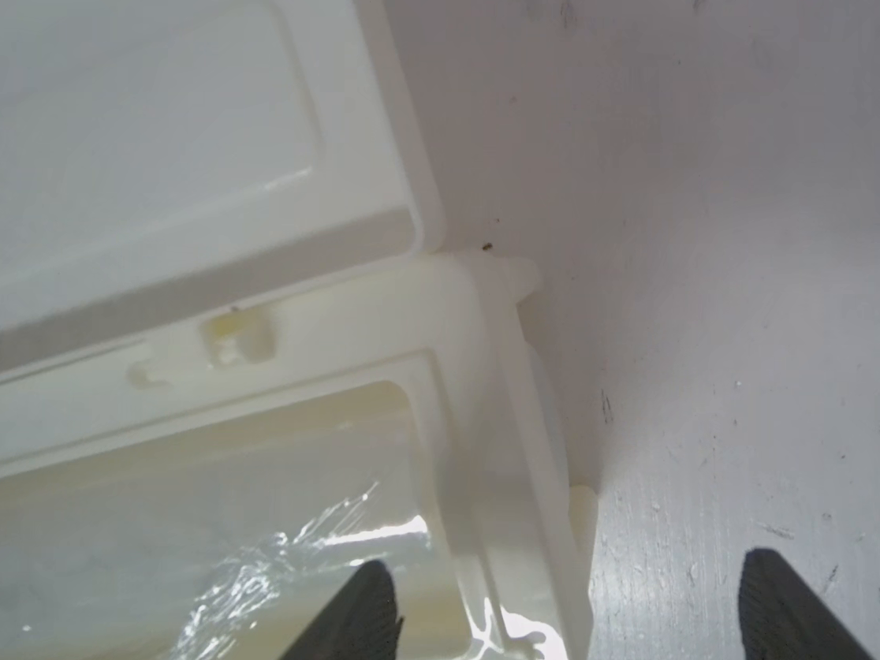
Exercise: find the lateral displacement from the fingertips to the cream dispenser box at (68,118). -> 132 mm left.
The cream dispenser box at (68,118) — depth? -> 150 mm.
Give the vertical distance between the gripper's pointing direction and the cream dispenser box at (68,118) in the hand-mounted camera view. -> 58 mm up.
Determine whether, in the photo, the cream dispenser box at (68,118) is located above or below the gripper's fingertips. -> Above.
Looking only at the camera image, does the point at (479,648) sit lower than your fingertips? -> Yes.
